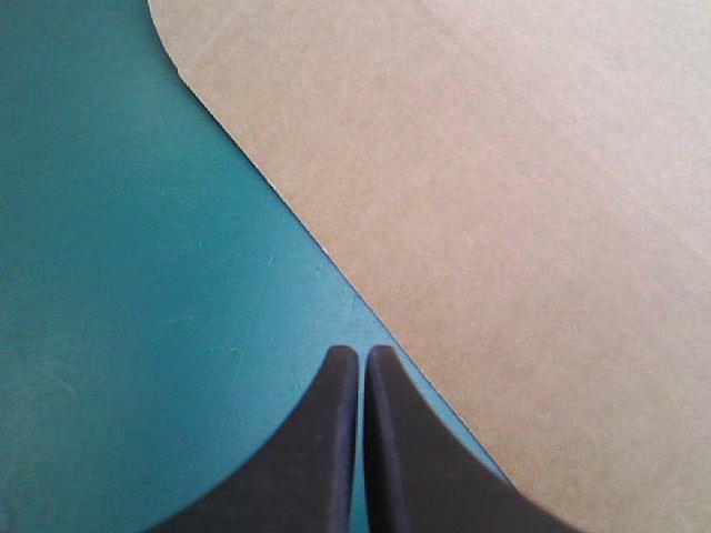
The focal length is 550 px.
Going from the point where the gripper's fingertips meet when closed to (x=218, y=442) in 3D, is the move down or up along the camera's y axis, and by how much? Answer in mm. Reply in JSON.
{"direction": "down", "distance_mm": 44}

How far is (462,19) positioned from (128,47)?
167 millimetres

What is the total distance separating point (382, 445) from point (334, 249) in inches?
6.06

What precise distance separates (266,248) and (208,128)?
0.068 metres

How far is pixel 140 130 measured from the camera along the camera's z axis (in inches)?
10.27

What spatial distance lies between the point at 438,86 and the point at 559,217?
0.270 ft

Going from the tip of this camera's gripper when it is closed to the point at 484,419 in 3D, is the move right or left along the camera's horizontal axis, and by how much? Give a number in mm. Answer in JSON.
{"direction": "right", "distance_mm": 47}

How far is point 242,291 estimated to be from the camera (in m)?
0.229

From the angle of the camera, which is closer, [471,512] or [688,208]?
[471,512]

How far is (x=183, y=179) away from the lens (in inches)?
9.83

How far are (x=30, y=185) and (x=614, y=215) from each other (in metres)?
0.258

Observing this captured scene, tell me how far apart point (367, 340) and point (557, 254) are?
85 mm

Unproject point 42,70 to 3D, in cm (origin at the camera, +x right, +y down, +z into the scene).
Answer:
(-15.6, -8.5, 27.8)

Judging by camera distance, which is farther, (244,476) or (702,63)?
(702,63)

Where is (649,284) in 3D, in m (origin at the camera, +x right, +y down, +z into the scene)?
(0.116, 0.017, 0.217)

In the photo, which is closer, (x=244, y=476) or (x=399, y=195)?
(x=244, y=476)

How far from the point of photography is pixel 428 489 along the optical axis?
0.225ft

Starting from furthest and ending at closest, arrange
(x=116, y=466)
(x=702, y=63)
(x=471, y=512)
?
(x=702, y=63)
(x=116, y=466)
(x=471, y=512)

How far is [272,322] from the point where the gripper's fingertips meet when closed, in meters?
0.107

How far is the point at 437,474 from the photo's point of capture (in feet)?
0.238

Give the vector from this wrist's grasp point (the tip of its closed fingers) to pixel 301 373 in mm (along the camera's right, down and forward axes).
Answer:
(-22, 20, 93)

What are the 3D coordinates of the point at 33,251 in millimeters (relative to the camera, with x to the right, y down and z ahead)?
(-140, 5, 243)

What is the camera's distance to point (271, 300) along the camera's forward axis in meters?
0.227

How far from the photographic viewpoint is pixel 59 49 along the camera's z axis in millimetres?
281

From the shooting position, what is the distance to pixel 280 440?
0.081 metres

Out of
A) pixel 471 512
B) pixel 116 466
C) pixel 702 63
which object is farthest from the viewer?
pixel 702 63

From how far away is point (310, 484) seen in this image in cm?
6.9
